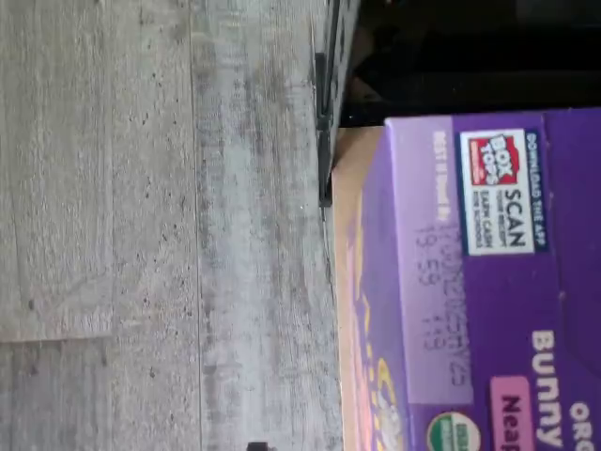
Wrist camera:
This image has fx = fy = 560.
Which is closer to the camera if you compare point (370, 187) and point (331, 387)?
Point (370, 187)

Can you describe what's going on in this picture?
The camera looks down past the edge of what seems to be a shelf, with a purple printed box filling the lower right. A grey wood-look floor takes up the left side, and the area above the box is dark. A narrow dark strip of what looks like metal runs down from the top between the two sides.

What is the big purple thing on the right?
A box of Bunny-branded packaged food

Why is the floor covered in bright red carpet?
The floor isn't red carpet; it's grey with a wood-plank look.

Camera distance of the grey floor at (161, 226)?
Approximately 388 millimetres

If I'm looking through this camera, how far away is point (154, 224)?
Approximately 388 millimetres

